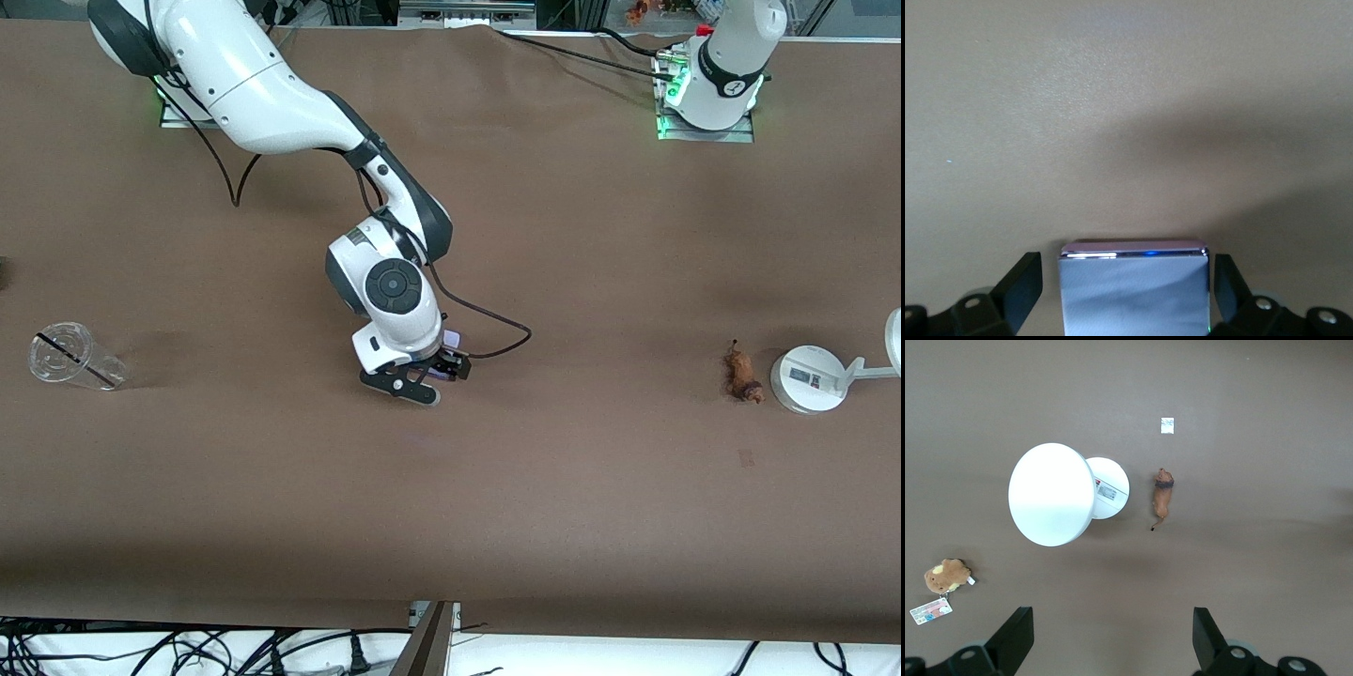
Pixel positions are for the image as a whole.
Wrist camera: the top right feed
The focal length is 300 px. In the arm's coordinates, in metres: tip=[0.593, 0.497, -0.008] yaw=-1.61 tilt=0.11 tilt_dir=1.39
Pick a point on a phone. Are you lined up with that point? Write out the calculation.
Phone: at (1133, 290)
Where the gripper would land: (1131, 261)
Error right in the picture ≈ 0.005 m
Error up in the picture ≈ -0.006 m
Picture right, in the arm's axes = (cos(yaw), sin(yaw)) = (cos(-1.61), sin(-1.61)) = (-0.039, -0.999)
Picture up, in the arm's axes = (-sin(yaw), cos(yaw)) = (0.999, -0.039)
Move = error right × picture right + error up × picture up = 0.005 × (-0.039, -0.999) + (-0.006) × (0.999, -0.039) = (-0.006, -0.005) m
New position = tip + move = (0.593, 0.497) + (-0.006, -0.005) = (0.587, 0.492) m
Length of the move = √((-0.006)² + (-0.005)²) = 0.008 m
Lined up (within 0.02 m)? 0.008 < 0.02, so yes
